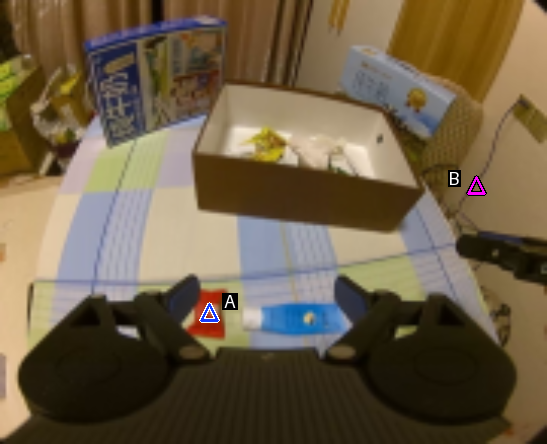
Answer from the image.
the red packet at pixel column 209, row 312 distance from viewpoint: 290 millimetres
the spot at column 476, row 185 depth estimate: 747 millimetres
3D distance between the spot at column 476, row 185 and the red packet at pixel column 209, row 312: 1030 millimetres
